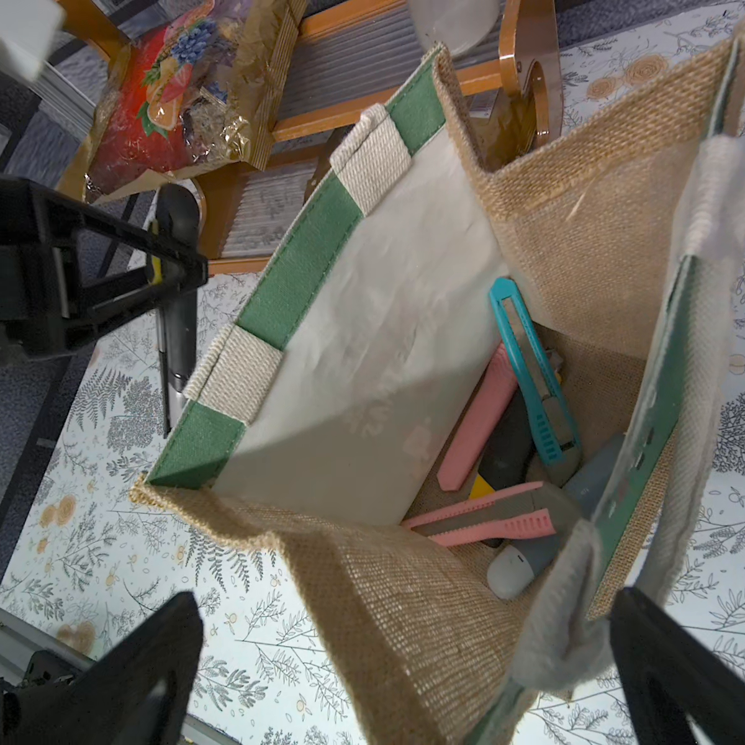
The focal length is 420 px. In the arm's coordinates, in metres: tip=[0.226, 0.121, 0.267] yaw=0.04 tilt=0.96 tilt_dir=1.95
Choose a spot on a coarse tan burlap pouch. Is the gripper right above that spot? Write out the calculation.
Coarse tan burlap pouch: pixel (414, 624)
Going straight down, the gripper lands at: (550, 590)
Error right in the picture ≈ -0.025 m
Error up in the picture ≈ -0.008 m
Picture right, in the arm's axes = (cos(yaw), sin(yaw)) = (cos(0.04), sin(0.04)) = (0.999, 0.040)
Picture up, in the arm's axes = (-sin(yaw), cos(yaw)) = (-0.040, 0.999)
Move = error right × picture right + error up × picture up = -0.025 × (0.999, 0.040) + (-0.008) × (-0.040, 0.999) = (-0.025, -0.009) m
New position = tip + move = (0.226, 0.121) + (-0.025, -0.009) = (0.201, 0.112) m
Distance to move = √((-0.025)² + (-0.009)²) = 0.027 m
Lined up (within 0.02 m)? 0.027 ≥ 0.02, so no
